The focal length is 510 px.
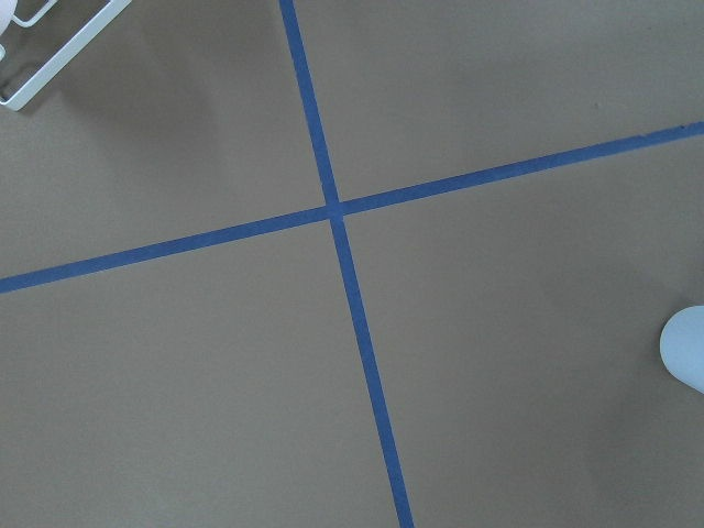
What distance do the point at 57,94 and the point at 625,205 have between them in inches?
16.44

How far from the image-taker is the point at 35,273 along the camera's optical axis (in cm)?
36.3

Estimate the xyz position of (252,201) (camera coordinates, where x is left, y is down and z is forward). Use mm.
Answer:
(72, -47, 367)

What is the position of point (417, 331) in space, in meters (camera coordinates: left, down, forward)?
(-0.047, 0.047, 0.370)

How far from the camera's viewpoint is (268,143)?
368 millimetres

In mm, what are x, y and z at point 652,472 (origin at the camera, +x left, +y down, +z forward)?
(-221, 151, 375)

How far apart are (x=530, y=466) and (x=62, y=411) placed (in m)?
0.339

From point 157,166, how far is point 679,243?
1.259ft

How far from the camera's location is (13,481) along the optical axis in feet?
1.186

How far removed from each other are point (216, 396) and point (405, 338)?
14.2 centimetres

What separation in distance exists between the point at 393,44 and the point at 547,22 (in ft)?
0.376

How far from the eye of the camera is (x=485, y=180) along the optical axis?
37.2 centimetres

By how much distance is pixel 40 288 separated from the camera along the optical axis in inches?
14.27

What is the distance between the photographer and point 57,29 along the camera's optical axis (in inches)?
14.27

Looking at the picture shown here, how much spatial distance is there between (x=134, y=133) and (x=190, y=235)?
8.3 centimetres

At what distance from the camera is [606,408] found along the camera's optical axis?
374 millimetres

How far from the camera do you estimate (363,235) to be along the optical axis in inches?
14.54

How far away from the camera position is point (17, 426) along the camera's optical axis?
36.2 centimetres
